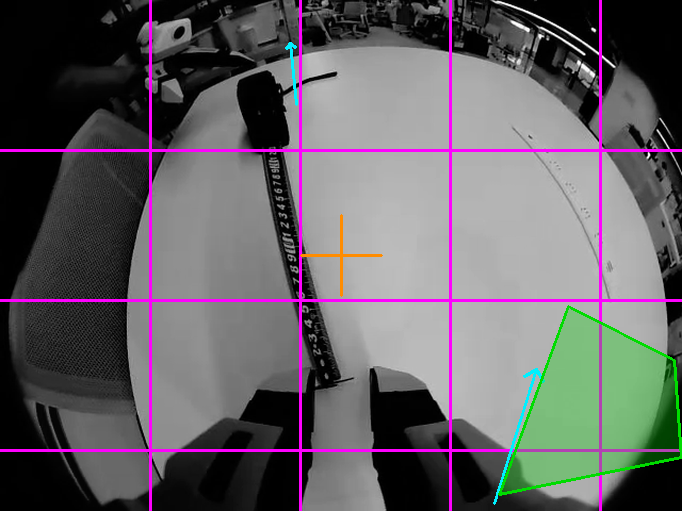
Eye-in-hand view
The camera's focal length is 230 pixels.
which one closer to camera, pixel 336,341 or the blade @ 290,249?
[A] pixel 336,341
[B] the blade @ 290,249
A
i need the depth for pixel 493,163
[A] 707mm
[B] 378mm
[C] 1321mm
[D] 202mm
D
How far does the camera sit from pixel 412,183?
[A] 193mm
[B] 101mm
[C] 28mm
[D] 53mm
A
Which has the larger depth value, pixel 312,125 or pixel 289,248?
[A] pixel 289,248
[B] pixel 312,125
B
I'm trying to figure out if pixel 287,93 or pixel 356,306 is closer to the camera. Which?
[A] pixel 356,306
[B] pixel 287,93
A
